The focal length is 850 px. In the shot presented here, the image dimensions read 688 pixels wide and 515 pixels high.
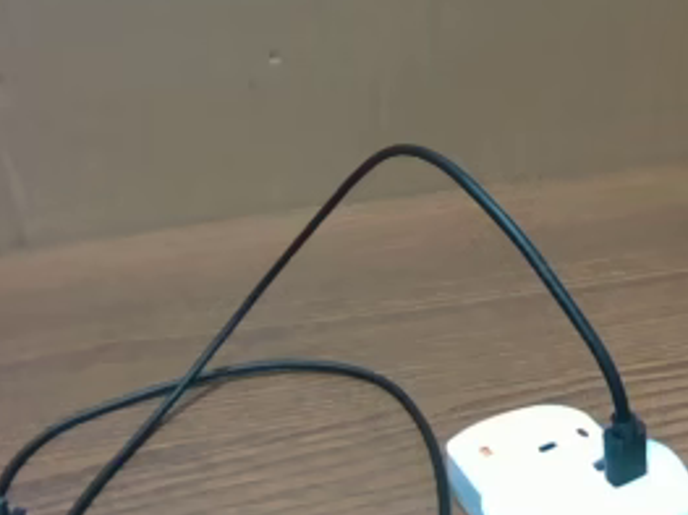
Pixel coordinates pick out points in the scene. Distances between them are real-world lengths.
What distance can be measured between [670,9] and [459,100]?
170 mm

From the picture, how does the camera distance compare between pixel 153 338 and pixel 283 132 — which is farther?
pixel 283 132

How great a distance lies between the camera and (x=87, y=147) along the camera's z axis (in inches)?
24.17

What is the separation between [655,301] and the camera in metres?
0.465

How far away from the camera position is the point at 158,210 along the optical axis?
63.6 cm

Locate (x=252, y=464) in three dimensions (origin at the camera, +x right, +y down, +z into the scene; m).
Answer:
(-0.039, 0.092, 0.391)

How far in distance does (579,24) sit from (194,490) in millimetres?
414

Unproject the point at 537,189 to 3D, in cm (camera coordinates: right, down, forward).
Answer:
(14.6, -5.1, 62.0)

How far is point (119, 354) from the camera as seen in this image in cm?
49.2

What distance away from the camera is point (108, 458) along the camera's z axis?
0.410 meters

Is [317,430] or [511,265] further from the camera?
[511,265]

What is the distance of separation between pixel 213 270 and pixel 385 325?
140mm

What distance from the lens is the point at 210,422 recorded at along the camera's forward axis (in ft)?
1.389

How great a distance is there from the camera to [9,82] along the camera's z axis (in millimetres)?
592

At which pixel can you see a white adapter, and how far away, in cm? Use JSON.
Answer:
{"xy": [568, 513], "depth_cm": 26.7}

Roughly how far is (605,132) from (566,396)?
0.966 ft

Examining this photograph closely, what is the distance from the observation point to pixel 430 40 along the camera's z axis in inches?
23.34
